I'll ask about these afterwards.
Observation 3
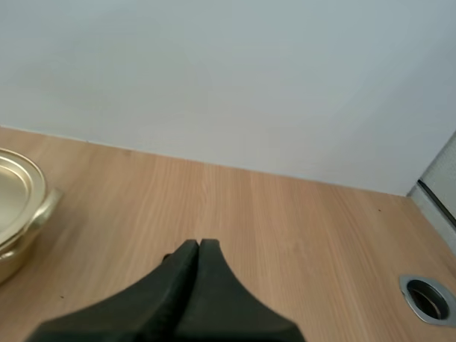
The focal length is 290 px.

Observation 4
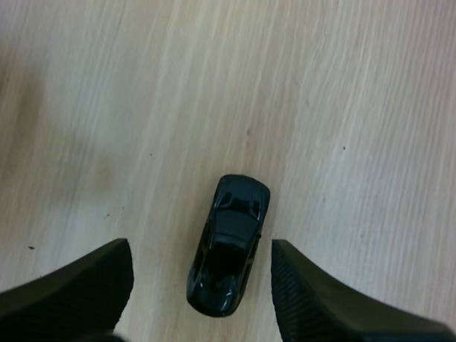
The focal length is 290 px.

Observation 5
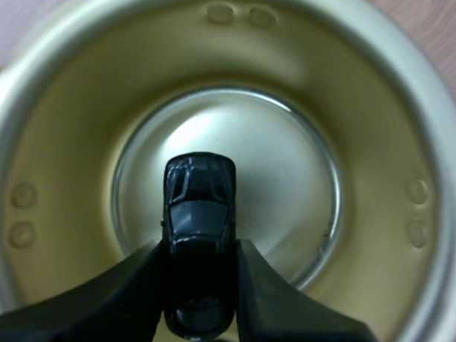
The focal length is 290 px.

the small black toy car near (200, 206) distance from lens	10.2 centimetres.
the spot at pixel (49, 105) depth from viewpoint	11.0 centimetres.
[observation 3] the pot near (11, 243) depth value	24.8 centimetres.
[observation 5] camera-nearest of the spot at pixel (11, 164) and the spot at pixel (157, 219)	The spot at pixel (11, 164).
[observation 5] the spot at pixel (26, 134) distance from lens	10.6 centimetres.
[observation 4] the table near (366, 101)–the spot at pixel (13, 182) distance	19.4 centimetres.
